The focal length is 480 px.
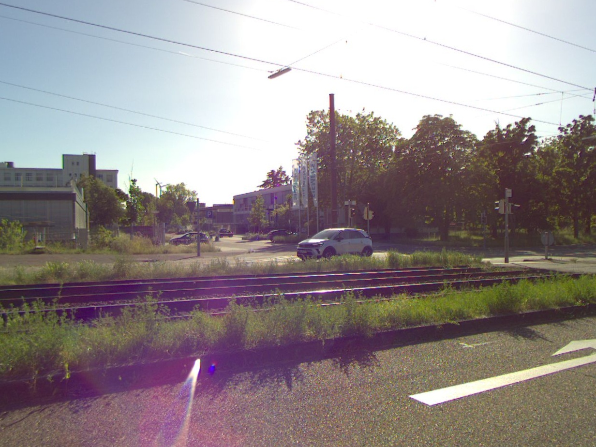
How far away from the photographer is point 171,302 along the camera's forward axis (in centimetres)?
857

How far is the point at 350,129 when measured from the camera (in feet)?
225

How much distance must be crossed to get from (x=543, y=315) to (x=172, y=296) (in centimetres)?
664

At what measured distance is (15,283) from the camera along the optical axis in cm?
1031

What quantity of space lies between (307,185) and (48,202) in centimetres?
3226

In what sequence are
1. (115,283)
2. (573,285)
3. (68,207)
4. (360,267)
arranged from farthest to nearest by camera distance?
(68,207) → (360,267) → (115,283) → (573,285)

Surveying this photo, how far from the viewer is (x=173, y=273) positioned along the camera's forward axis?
12685mm

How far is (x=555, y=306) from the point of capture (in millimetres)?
8489

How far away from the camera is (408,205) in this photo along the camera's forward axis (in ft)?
160

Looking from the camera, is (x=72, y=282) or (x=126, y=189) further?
(x=126, y=189)

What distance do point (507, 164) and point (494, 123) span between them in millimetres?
4393

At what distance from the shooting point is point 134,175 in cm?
3182

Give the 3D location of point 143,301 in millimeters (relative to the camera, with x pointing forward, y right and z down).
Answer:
(8243, -2742, 1317)

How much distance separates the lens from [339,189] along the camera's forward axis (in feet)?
191

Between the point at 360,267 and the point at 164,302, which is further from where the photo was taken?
the point at 360,267

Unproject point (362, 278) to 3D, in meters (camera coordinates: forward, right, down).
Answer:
(13.37, 1.75, 1.46)

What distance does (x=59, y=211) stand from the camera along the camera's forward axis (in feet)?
139

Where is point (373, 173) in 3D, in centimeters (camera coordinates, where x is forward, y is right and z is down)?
(6262, 968, -618)

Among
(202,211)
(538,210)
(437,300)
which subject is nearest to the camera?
(437,300)

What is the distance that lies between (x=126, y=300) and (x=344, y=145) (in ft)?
176

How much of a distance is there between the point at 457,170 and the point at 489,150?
14.2 ft

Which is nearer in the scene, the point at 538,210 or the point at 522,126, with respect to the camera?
the point at 522,126

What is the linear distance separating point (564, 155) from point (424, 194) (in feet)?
66.4
